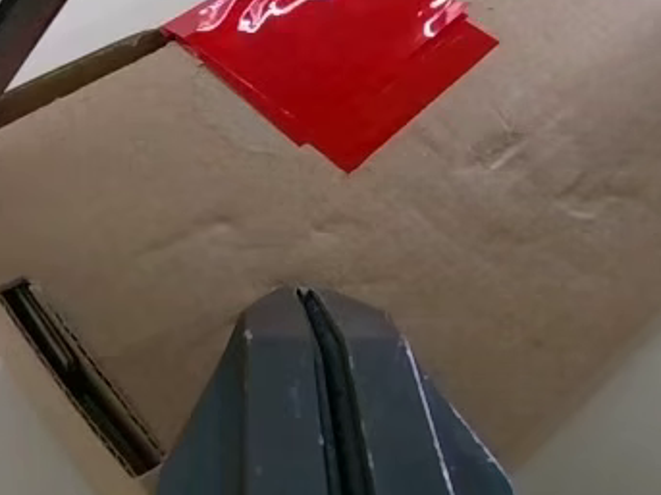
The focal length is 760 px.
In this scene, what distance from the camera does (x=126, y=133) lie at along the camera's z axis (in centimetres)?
12.0

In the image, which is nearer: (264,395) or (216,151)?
(264,395)

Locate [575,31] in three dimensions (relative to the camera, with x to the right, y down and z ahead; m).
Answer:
(0.044, -0.039, 0.142)

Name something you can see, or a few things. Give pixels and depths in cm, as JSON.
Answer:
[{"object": "red tape", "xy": [334, 43], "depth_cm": 13.6}]

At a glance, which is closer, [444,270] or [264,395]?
[264,395]

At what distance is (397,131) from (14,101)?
6.3cm

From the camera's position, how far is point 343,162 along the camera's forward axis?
0.397 ft

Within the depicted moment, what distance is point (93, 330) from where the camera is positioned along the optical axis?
10.1cm

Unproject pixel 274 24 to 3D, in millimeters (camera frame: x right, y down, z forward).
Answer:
(-10, -40, 137)

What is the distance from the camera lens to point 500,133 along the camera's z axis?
0.418 feet

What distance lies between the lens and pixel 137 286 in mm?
105

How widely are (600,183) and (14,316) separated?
9.1cm

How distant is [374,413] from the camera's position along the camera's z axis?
6.8 centimetres

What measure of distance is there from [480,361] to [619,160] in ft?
0.146

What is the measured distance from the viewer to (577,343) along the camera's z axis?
10.8 cm

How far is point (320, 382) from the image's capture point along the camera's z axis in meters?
0.073

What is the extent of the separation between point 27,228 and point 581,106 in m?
0.092

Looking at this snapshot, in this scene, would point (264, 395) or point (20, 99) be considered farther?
point (20, 99)
